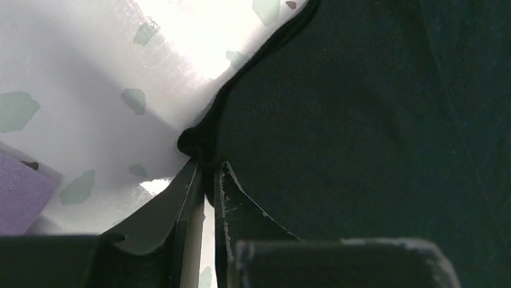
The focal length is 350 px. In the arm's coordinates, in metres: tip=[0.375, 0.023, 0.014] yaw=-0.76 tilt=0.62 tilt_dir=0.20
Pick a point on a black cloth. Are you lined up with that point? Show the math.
Black cloth: pixel (363, 125)
Going straight down, the gripper lands at: (205, 162)
Gap right in the image ≈ 0.087 m
Gap up in the image ≈ 0.004 m
Image right, in the arm's axes = (cos(yaw), sin(yaw)) = (cos(-0.76), sin(-0.76)) = (0.725, -0.689)
Image up, in the arm's axes = (-sin(yaw), cos(yaw)) = (0.689, 0.725)
Move = gap right · image right + gap up · image up = 0.087 · (0.725, -0.689) + 0.004 · (0.689, 0.725) = (0.066, -0.057) m
Goal = tip + move = (0.375, 0.023) + (0.066, -0.057) = (0.441, -0.034) m
Length of the move = √(0.066² + (-0.057)²) = 0.087 m
Lined up (within 0.02 m)? 0.087 ≥ 0.02, so no
